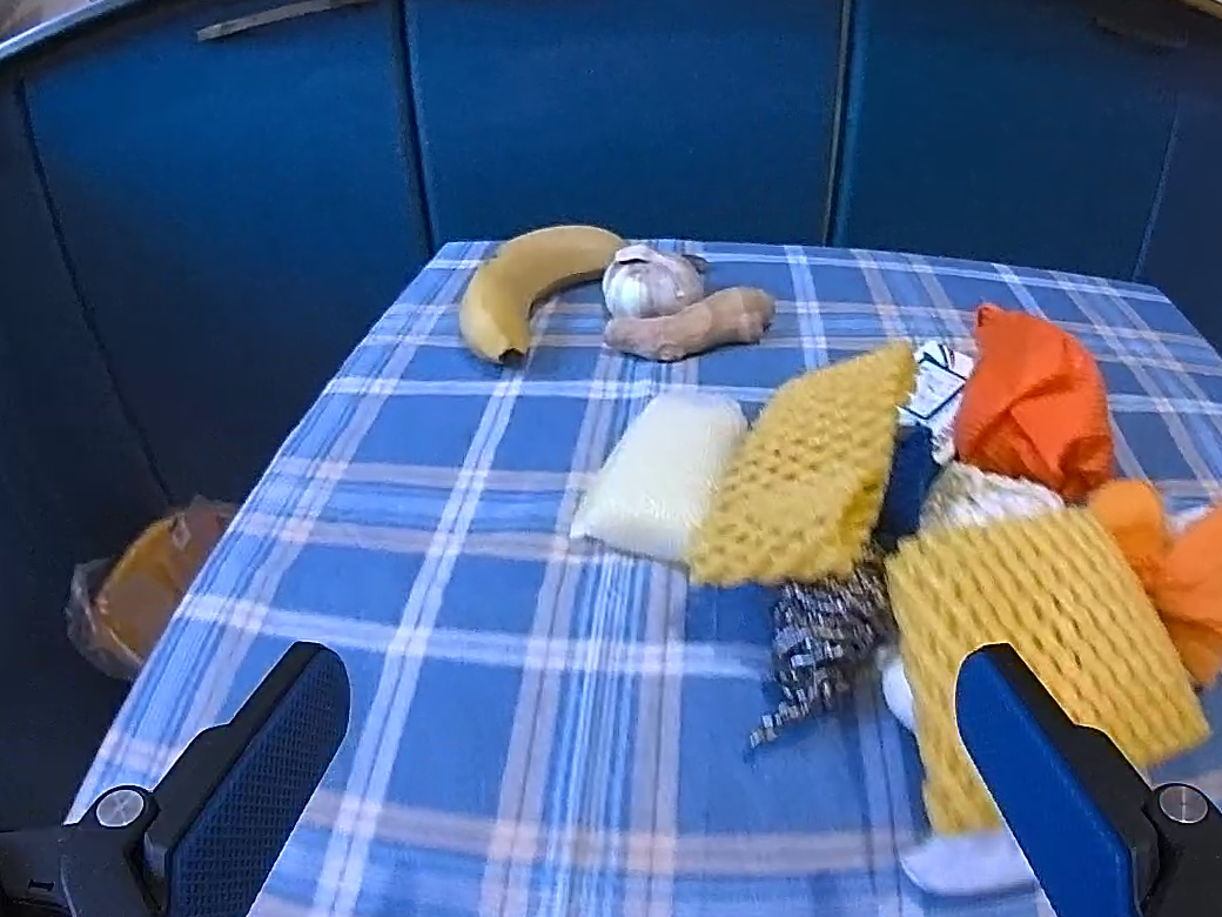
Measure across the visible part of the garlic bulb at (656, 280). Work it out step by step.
Real size ≈ 5.4 cm
Edge pixels: (603, 280), (702, 280)
Apparent size = 702 − 603 = 99 px
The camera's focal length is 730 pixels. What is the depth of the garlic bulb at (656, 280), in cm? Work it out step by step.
Distance from the camera = focal length × real size / apparent size = 730 × 5.4 / 99 = 39.8 cm
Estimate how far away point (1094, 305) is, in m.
0.432
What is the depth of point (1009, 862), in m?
0.146
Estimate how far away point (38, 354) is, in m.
0.542
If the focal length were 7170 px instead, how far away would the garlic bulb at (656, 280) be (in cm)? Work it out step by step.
Distance from the camera = focal length × real size / apparent size = 7170 × 5.4 / 99 = 391.1 cm
